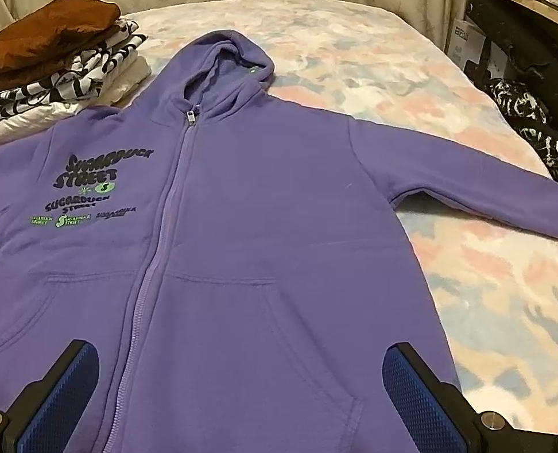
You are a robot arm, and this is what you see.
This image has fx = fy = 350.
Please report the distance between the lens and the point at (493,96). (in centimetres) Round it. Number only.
109
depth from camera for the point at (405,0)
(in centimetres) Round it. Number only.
125
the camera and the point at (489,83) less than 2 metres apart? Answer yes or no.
yes
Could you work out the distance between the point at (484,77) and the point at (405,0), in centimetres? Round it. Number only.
47
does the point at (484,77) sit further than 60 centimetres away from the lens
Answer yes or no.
yes
